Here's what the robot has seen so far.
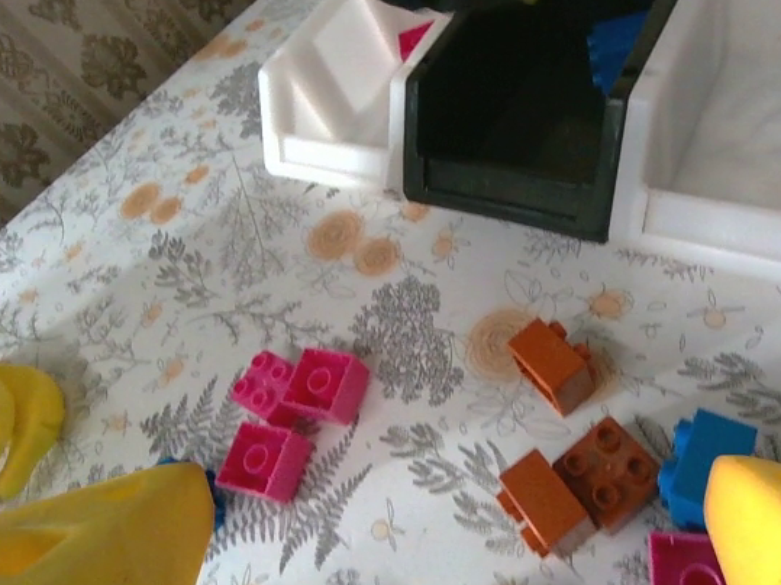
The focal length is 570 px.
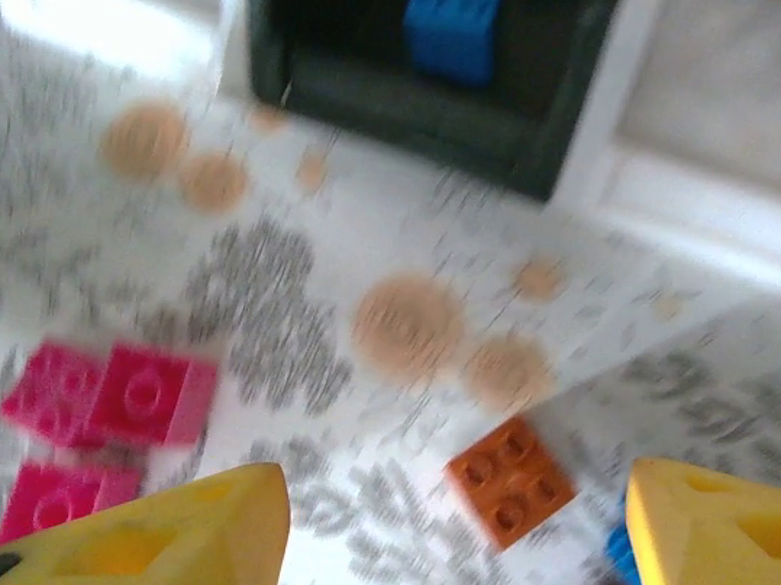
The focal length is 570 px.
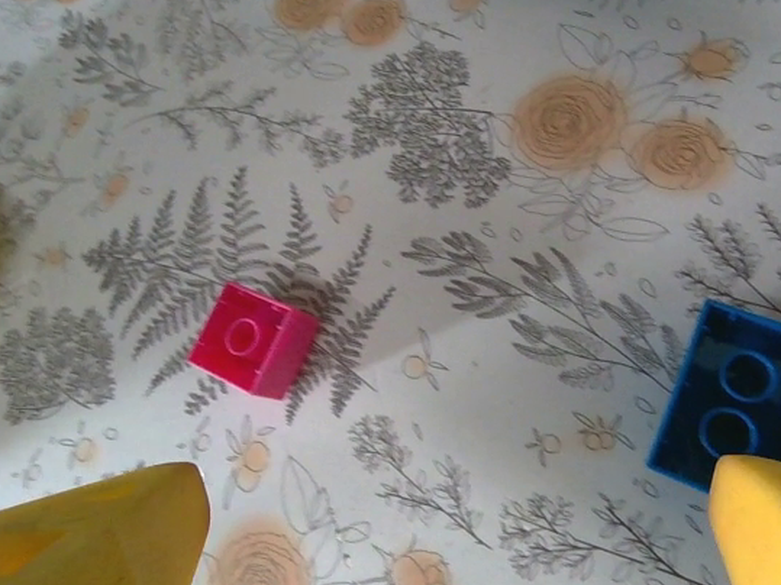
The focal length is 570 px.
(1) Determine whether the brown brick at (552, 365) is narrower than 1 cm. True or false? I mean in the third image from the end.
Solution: False
